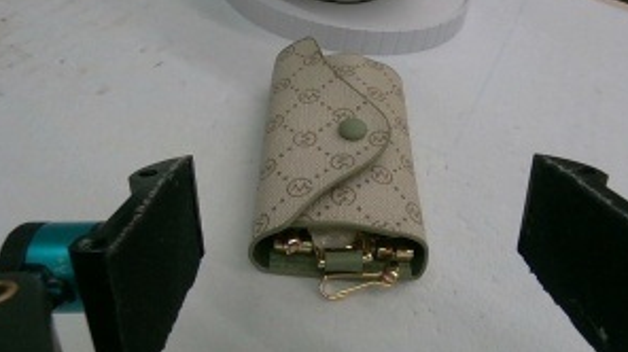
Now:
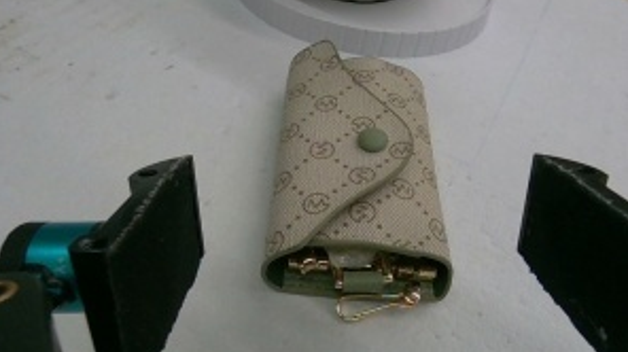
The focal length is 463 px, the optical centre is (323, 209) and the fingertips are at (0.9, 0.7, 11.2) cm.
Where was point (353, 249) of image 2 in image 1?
[334, 230]
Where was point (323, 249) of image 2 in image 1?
[306, 230]
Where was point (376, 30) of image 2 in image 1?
[358, 29]
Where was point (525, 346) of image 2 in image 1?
[496, 321]
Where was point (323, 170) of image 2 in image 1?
[306, 157]
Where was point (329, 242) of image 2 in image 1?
[312, 223]
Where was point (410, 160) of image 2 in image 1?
[388, 148]
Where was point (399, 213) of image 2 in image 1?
[378, 196]
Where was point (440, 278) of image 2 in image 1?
[417, 258]
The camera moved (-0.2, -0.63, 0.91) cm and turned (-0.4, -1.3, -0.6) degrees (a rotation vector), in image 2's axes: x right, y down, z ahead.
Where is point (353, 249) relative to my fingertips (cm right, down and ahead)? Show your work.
Same point in image 1: (334, 230)
Lens distortion: small
Without the rotation = (334, 230) rotated by (0.4, 1.3, 0.6) degrees = (344, 227)
Parallax in y = 227 − 249 = -22 px
Pixels from centre = 227 − 209 = 18 px
Depth = (focal length × move down − pixels from centre × move ahead) ÷ parallax = (463 × (-0.63) − 18 × 0.91) ÷ (-22) = (-291.69 − 16.38) ÷ (-22) = -308.07 ÷ (-22) = 14.0 cm
Right of the camera = (x − centre x) × depth ÷ focal length = (353 − 323) × 14.0 ÷ 463 = 0.9 cm
Down from the camera = (y − centre y) × depth ÷ focal length = (249 − 209) × 14.0 ÷ 463 = 1.2 cm
From the fingertips = (right, down, depth) − fingertips = (0.9, 1.2, 14.0) − (0.9, 0.7, 11.2) = (0.0, 0.5, 2.8) cm
Between the fingers? no
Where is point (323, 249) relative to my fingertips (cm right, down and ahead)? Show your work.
Same point in image 1: (306, 230)
Lens distortion: small
Without the rotation = (306, 230) rotated by (0.4, 1.3, 0.6) degrees = (316, 227)
Parallax in y = 227 − 249 = -22 px
Pixels from centre = 227 − 209 = 18 px
Depth = (focal length × move down − pixels from centre × move ahead) ÷ parallax = (463 × (-0.63) − 18 × 0.91) ÷ (-22) = (-291.69 − 16.38) ÷ (-22) = -308.07 ÷ (-22) = 14.0 cm
Right of the camera = (x − centre x) × depth ÷ focal length = (323 − 323) × 14.0 ÷ 463 = 0.0 cm
Down from the camera = (y − centre y) × depth ÷ focal length = (249 − 209) × 14.0 ÷ 463 = 1.2 cm
From the fingertips = (right, down, depth) − fingertips = (0.0, 1.2, 14.0) − (0.9, 0.7, 11.2) = (-0.9, 0.5, 2.8) cm
Between the fingers? no
